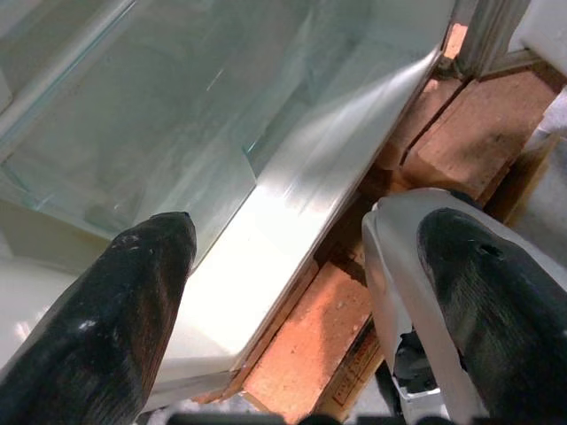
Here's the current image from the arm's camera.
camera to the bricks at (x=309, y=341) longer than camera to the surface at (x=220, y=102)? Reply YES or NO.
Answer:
YES
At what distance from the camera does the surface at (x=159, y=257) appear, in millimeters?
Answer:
74 mm
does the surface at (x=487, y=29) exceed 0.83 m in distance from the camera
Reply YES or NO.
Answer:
NO
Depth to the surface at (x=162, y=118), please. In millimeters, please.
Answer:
234 mm
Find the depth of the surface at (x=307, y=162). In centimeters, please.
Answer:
37.6 cm
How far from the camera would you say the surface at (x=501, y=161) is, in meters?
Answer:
0.404 m
